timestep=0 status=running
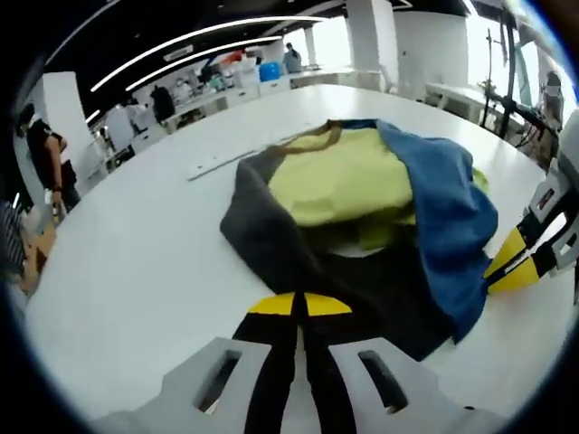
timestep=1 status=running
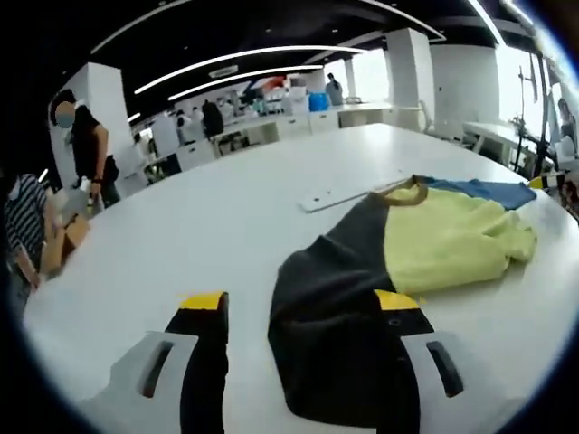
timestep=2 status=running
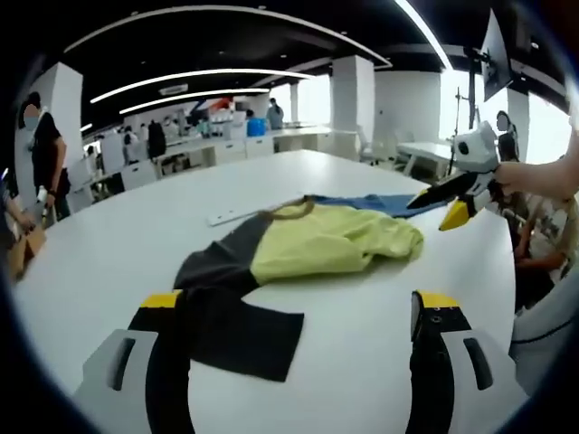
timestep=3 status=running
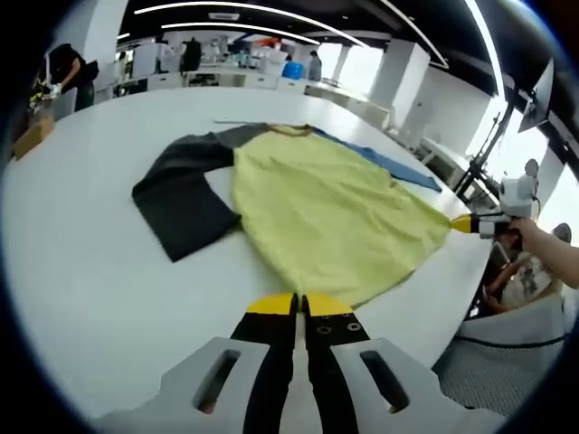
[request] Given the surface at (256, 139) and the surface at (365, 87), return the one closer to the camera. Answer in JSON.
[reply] {"estimate": "surface at (256, 139)"}
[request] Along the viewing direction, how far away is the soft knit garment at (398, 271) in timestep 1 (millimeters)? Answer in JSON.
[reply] {"estimate_mm": 176}
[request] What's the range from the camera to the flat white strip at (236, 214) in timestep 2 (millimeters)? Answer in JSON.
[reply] {"estimate_mm": 430}
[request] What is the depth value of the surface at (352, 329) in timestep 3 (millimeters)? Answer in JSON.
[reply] {"estimate_mm": 73}
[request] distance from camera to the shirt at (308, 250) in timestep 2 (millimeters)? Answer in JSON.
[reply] {"estimate_mm": 270}
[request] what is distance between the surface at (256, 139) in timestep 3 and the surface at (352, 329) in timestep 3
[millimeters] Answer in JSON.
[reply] {"estimate_mm": 365}
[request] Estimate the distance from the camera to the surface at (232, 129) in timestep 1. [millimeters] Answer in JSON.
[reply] {"estimate_mm": 2028}
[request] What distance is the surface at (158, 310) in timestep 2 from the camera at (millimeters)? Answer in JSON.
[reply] {"estimate_mm": 71}
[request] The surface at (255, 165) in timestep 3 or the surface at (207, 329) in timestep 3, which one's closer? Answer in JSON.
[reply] {"estimate": "surface at (207, 329) in timestep 3"}
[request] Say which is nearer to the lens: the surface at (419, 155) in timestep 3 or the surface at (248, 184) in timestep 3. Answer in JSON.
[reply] {"estimate": "surface at (248, 184) in timestep 3"}
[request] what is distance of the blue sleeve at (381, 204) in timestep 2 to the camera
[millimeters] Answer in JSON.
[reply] {"estimate_mm": 455}
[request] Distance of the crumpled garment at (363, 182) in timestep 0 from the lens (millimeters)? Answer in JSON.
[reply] {"estimate_mm": 130}
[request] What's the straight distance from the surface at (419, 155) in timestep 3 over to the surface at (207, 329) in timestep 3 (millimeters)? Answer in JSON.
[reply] {"estimate_mm": 2696}
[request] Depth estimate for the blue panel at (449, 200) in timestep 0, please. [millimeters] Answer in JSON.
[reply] {"estimate_mm": 106}
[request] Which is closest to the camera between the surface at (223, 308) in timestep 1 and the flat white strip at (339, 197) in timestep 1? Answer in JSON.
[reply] {"estimate": "surface at (223, 308) in timestep 1"}
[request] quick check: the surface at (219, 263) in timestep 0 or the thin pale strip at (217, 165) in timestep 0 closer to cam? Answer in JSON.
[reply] {"estimate": "surface at (219, 263) in timestep 0"}
